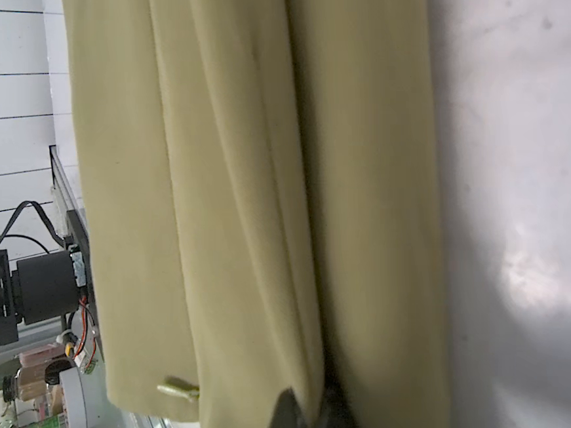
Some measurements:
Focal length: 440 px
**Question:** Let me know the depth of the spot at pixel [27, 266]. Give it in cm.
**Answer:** Around 46.5 cm.

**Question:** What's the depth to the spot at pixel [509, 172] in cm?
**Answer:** Around 7.0 cm.

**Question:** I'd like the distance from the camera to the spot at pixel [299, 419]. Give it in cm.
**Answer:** Around 8.7 cm.

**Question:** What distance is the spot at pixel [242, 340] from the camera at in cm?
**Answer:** Around 11.9 cm.

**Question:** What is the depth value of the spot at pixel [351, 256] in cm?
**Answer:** Around 8.3 cm.

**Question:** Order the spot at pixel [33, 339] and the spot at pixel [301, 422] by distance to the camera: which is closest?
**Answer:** The spot at pixel [301, 422].

